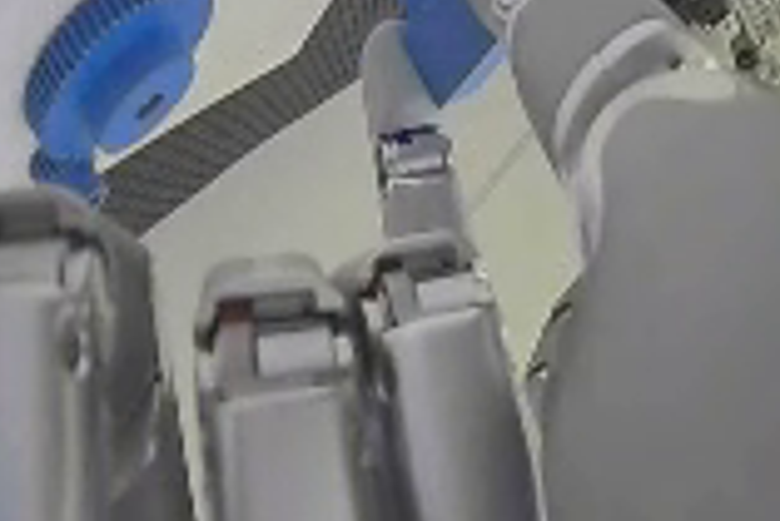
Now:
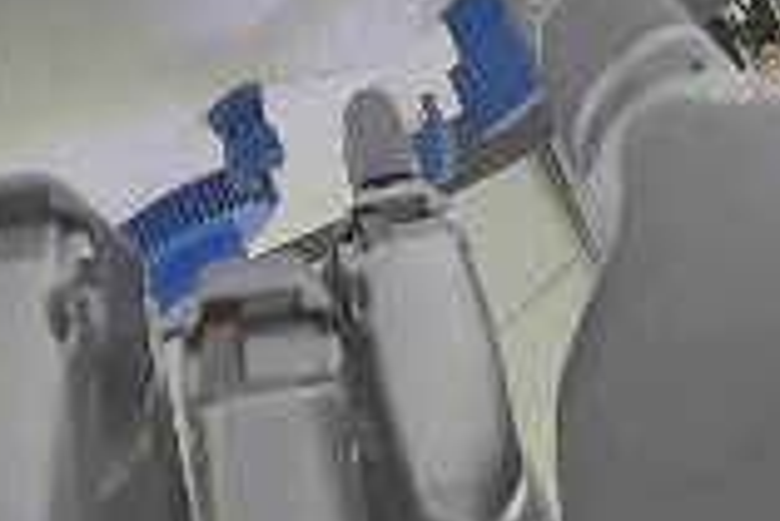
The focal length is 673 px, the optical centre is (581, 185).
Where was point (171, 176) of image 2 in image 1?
out of view
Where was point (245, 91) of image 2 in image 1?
out of view
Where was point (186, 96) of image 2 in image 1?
out of view
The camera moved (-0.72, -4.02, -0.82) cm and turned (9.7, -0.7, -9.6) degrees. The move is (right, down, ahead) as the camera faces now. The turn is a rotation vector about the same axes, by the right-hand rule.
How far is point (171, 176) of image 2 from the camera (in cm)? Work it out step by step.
Match in image 1: out of view, so can't triangulate
Depth by eye: about 15.5 cm
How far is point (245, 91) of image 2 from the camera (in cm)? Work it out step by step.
Match in image 1: out of view, so can't triangulate
Depth by eye: about 14.3 cm
